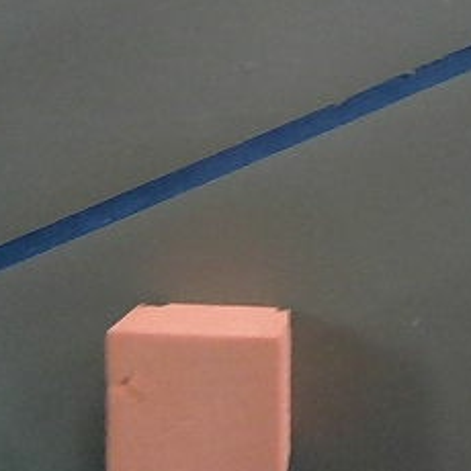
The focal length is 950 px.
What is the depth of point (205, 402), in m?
0.338
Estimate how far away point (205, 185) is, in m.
0.396
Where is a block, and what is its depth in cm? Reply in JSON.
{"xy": [199, 375], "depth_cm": 33.8}
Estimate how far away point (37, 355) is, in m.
0.398
